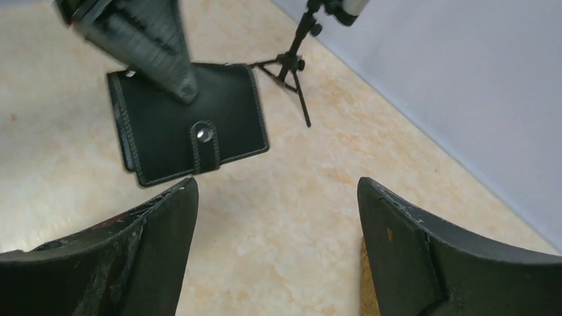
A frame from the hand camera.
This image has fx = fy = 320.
Is the card holder at (181, 139) further left than the gripper is? Answer yes or no.
yes

how far is the card holder at (181, 139) in front of gripper along the direction its pointing
In centimetres, please. Number only.
6.8

